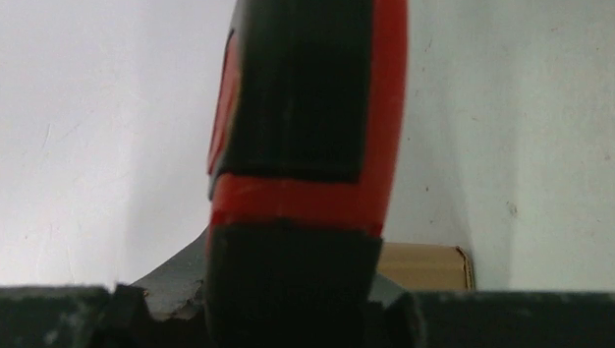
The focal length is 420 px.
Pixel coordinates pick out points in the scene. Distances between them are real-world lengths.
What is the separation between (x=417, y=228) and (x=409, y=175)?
0.114 ft

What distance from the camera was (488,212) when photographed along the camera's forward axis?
217 mm

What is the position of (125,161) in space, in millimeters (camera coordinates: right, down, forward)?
(-314, -21, 700)

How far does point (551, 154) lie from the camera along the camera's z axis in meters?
0.187

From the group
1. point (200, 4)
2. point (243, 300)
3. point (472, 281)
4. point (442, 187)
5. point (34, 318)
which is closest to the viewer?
point (34, 318)

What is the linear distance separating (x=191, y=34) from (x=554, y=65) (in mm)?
664

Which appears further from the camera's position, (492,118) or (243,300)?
(492,118)

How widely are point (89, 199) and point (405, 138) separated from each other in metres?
0.588

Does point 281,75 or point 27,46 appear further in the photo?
point 27,46

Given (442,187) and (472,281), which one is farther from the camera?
(442,187)

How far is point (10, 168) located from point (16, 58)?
180mm

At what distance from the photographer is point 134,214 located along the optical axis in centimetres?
70.7

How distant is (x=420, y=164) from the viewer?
27.0cm

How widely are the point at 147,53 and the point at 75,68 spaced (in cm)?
12.3

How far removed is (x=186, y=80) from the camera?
0.733 meters

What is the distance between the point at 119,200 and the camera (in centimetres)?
69.8

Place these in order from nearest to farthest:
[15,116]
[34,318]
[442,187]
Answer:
[34,318], [442,187], [15,116]

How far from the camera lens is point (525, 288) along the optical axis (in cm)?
19.5

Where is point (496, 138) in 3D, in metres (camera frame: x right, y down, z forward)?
(0.092, -0.018, 0.216)

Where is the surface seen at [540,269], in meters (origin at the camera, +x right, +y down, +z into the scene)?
(0.098, 0.040, 0.189)

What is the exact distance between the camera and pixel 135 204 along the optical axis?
27.84 inches

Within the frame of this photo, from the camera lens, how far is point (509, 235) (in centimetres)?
20.5
